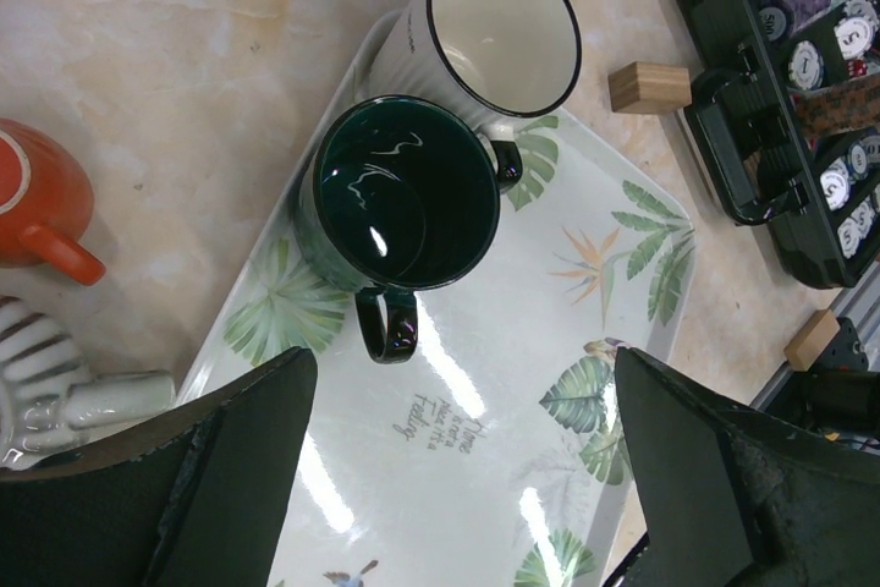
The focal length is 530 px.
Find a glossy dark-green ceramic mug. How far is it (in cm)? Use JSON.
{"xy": [395, 217], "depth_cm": 31.4}
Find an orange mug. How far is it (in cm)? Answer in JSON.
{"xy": [14, 186], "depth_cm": 20.0}
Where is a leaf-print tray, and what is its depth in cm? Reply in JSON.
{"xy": [463, 479], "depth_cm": 33.8}
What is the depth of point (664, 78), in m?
0.407
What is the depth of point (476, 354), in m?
0.347
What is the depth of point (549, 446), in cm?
37.1
